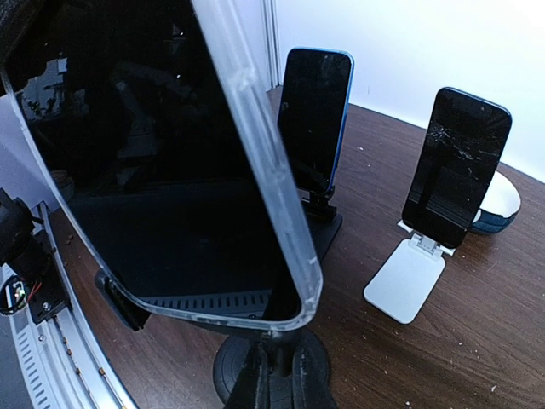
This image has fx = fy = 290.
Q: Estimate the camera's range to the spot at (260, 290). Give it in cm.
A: 7.1 centimeters
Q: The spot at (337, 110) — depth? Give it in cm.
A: 26.4 centimeters
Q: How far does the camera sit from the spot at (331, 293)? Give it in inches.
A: 12.4 inches
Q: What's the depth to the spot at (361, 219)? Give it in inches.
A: 15.5 inches
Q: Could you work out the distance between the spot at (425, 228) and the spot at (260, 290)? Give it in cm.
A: 24.7 centimeters
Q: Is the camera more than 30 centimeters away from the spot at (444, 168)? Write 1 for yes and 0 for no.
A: 0
